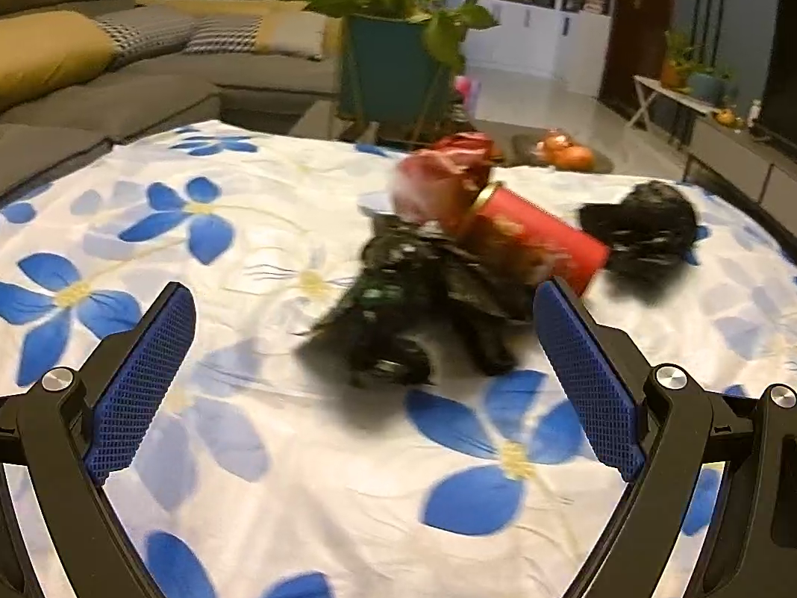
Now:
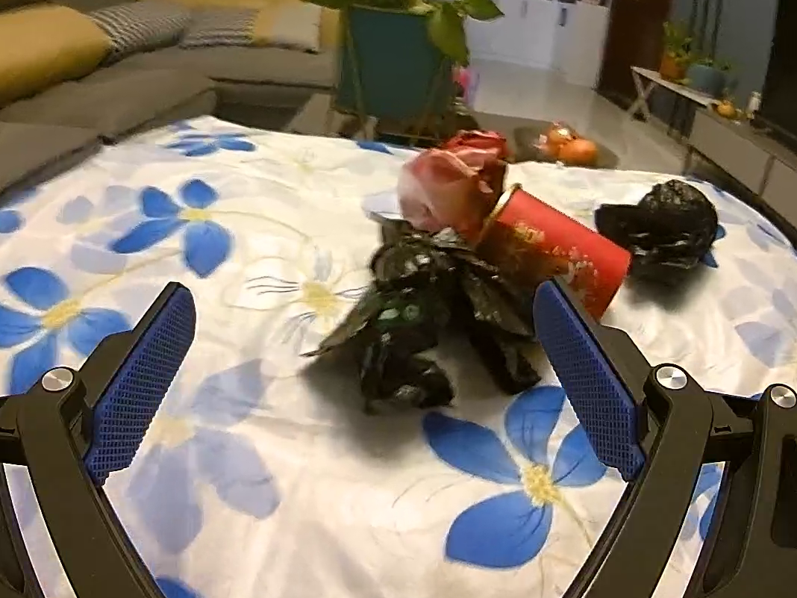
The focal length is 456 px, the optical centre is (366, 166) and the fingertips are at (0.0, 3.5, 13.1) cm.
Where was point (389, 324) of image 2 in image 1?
[373, 301]
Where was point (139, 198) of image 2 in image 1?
[146, 193]
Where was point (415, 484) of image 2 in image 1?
[396, 454]
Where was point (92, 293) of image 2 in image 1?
[102, 277]
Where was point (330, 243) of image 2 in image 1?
[325, 236]
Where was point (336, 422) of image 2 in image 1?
[325, 396]
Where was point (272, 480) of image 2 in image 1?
[263, 447]
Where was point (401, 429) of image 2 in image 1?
[385, 404]
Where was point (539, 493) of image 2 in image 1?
[513, 468]
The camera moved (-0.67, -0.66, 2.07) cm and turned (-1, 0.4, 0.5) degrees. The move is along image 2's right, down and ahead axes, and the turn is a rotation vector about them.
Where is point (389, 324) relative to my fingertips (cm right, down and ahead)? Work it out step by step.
Same point in image 1: (373, 301)
Lens distortion: small
Corrected for the turn = (373, 301) rotated by (1, -0.4, -0.5) degrees = (371, 292)
Parallax in y = 292 - 324 = -32 px
Pixels from centre = 292 - 166 = 126 px
Depth = (focal length * move down - pixels from centre * move ahead) / parallax = (456 * (-0.66) - 126 * 2.07) / (-32) = (-300.96 - 260.82) / (-32) = -561.78 / (-32) = 17.6 cm
Right of the camera ~ 1.0 cm
Down from the camera ~ 6.3 cm
Offset = (right, down, depth) - fingertips = (1.0, 6.3, 17.6) - (0.0, 3.5, 13.1) = (1.0, 2.8, 4.5) cm
If I closed now, would that point be between the fingertips? no
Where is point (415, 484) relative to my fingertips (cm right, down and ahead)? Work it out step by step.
Same point in image 1: (396, 454)
Lens distortion: too large to triangulate
Depth by eye ~ 15.2 cm
Right of the camera ~ 2.0 cm
Down from the camera ~ 12.9 cm
Offset = (right, down, depth) - fingertips = (2.0, 12.9, 15.2) - (0.0, 3.5, 13.1) = (2.0, 9.4, 2.1) cm
If I closed now, would that point be between the fingertips? no
